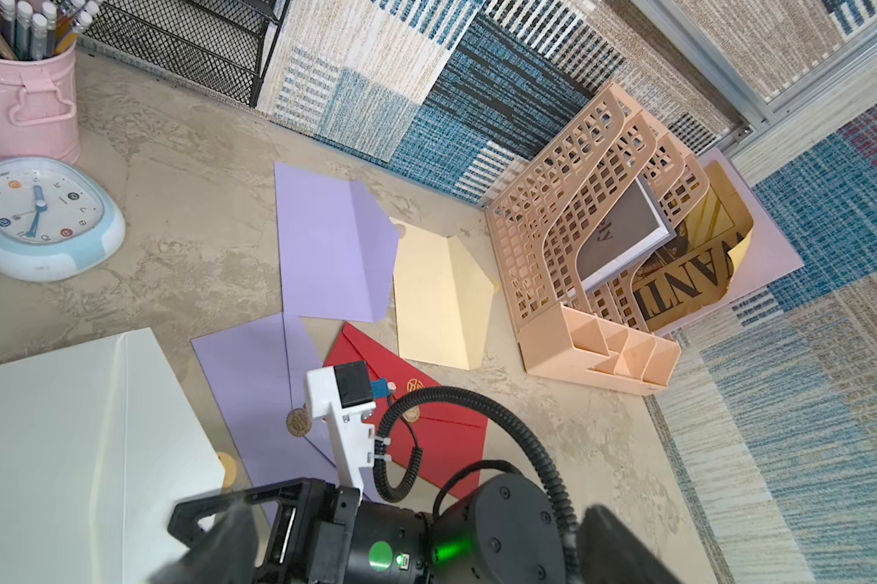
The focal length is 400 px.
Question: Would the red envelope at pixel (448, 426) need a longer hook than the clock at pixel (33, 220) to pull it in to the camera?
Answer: yes

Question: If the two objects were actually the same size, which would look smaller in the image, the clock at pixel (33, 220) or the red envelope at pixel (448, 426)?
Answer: the red envelope

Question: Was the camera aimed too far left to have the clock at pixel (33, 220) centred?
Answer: no

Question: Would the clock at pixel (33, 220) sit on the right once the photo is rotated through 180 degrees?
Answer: yes

